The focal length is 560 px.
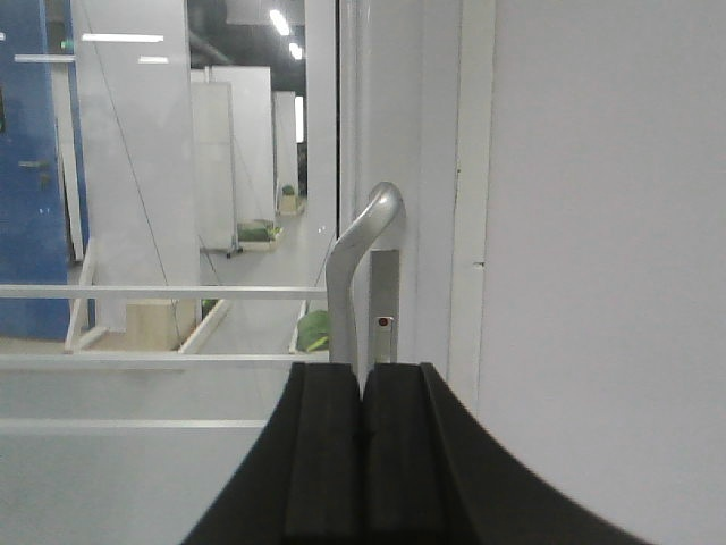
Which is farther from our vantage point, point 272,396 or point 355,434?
point 272,396

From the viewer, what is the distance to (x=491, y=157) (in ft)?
1.682

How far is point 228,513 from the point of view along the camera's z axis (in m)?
0.075

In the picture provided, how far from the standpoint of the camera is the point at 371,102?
19.03 inches

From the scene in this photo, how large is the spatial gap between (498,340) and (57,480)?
18.23 inches

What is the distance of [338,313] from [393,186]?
0.392ft

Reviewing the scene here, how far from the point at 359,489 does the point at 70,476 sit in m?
0.595

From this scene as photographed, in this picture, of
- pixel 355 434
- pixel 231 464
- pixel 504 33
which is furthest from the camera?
pixel 231 464

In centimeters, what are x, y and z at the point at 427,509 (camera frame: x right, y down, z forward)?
(0.9, 3.6, 8.0)

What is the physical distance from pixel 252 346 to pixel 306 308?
0.065 m

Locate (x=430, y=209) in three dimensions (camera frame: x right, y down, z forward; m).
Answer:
(0.062, -0.039, 0.509)

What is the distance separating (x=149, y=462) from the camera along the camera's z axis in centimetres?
56.8

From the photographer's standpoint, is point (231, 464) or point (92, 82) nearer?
point (92, 82)

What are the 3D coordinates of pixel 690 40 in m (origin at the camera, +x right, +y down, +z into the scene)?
(0.278, -0.180, 0.482)

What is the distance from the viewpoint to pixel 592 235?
1.727 feet

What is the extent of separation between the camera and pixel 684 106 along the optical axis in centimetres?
49.3

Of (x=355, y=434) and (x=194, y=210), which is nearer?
(x=355, y=434)

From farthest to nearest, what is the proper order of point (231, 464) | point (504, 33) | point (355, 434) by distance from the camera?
point (231, 464) > point (504, 33) > point (355, 434)

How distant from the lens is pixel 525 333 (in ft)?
1.799

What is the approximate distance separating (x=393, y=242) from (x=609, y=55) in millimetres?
246

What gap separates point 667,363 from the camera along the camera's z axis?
55.4 cm

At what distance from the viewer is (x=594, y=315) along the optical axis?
544 millimetres

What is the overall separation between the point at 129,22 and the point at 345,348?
0.336m
